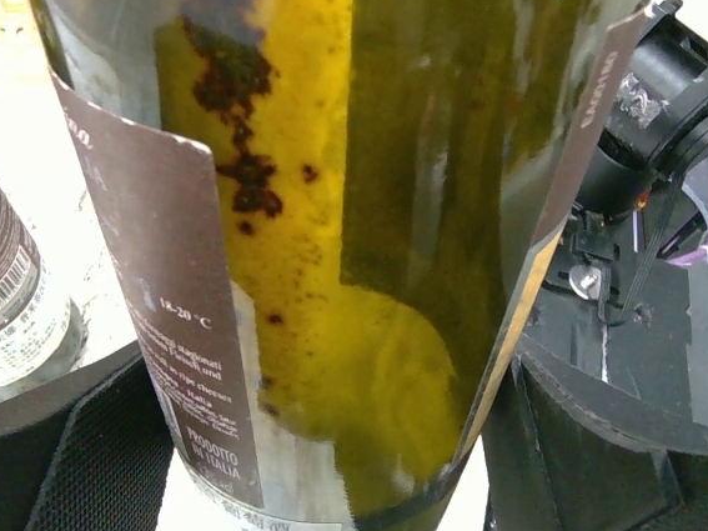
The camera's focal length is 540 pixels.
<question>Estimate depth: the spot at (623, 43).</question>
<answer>That's 0.055 metres.</answer>
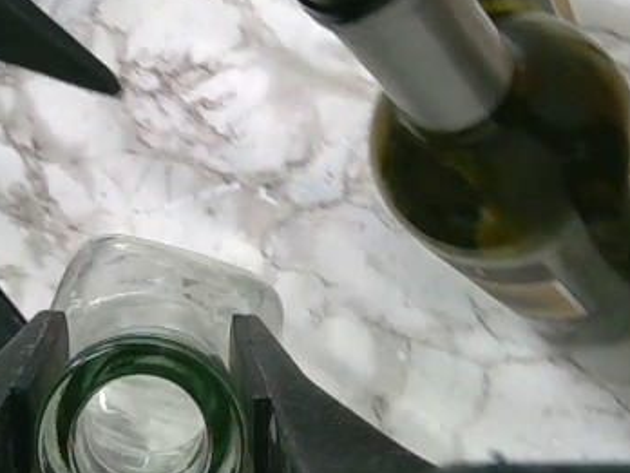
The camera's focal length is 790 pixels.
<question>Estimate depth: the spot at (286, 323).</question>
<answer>That's 0.459 metres.</answer>
